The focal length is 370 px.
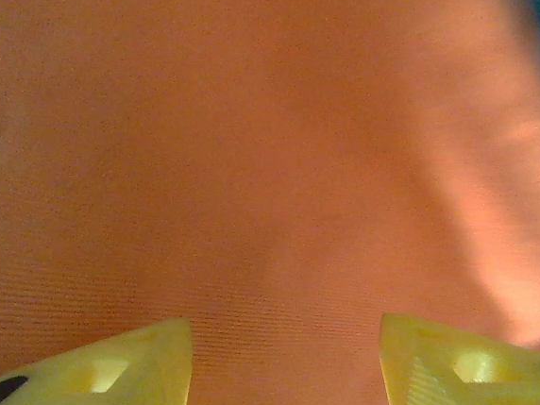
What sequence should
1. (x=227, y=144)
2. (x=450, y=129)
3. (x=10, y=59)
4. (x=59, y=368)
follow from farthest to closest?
(x=450, y=129), (x=227, y=144), (x=10, y=59), (x=59, y=368)

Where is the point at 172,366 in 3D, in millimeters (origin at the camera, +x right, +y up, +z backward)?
(-21, -35, -79)

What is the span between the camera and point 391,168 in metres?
0.164

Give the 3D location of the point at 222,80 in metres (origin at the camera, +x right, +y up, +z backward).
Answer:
(-0.017, 0.044, -0.134)

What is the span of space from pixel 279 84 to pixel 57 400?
0.120 m

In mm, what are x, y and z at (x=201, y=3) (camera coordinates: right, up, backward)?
(-24, 69, -126)

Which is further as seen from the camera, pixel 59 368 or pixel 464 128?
pixel 464 128

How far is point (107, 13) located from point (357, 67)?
9.5 centimetres

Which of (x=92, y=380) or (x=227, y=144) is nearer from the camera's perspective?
(x=92, y=380)

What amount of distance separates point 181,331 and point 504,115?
171 mm

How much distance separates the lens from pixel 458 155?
0.175 meters

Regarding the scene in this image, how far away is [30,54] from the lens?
0.104m

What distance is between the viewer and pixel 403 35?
0.512 feet

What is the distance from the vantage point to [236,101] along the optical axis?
0.136 metres

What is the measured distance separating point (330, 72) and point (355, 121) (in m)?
0.023

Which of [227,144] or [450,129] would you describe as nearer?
[227,144]

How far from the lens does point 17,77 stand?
103 mm

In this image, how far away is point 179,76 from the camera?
12.7 cm

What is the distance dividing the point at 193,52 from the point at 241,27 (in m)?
0.021

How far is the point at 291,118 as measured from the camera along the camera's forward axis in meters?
0.146

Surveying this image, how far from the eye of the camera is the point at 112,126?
0.115 metres

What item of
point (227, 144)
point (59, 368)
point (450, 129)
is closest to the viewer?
point (59, 368)

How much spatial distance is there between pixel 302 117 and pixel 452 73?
0.075 meters
